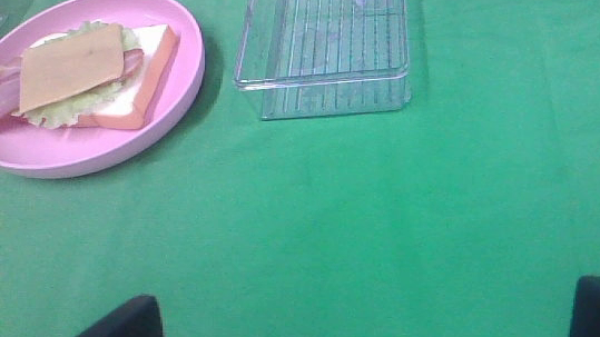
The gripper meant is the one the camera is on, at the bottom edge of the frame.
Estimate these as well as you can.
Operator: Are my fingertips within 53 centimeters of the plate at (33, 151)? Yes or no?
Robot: yes
